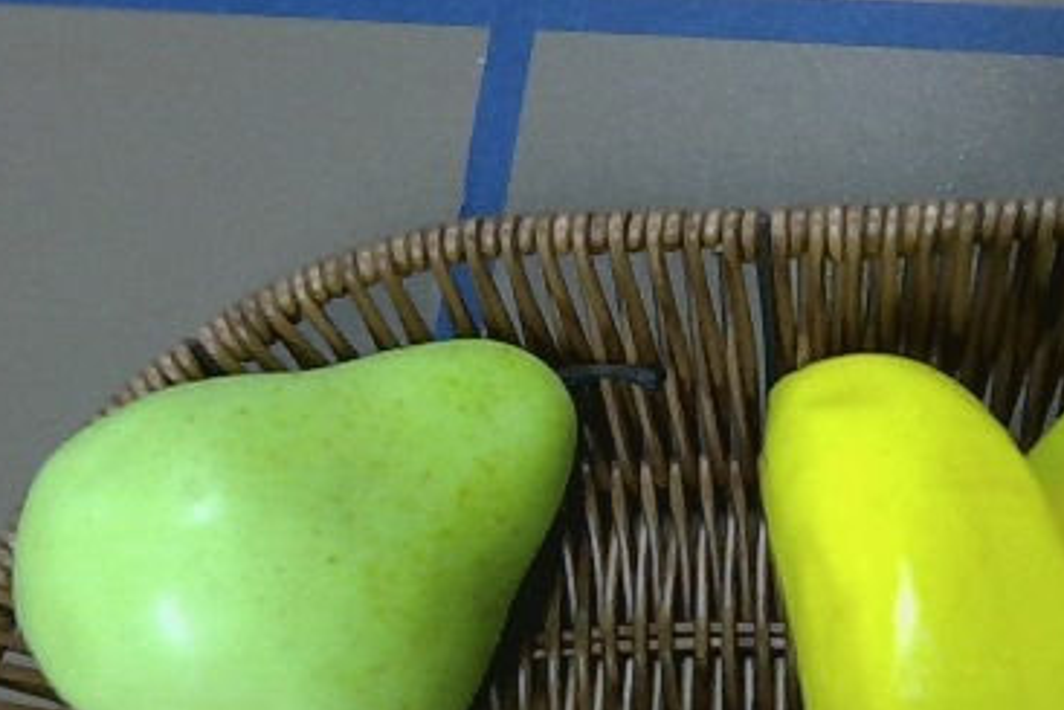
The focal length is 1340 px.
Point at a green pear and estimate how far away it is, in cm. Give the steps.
Position in the image: (271, 566)
Opposite edges: (23, 635), (535, 553)
Size in pixels = sqrt((535 - 23)^2 + (635 - 553)^2) = 519 px
Real size: about 7.9 cm
Depth = focal length * real size / size in pixels = 1340 * 7.9 / 519 = 20.4 cm
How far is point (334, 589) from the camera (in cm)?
19.2
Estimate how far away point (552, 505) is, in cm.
23.0
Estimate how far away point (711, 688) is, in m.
0.248
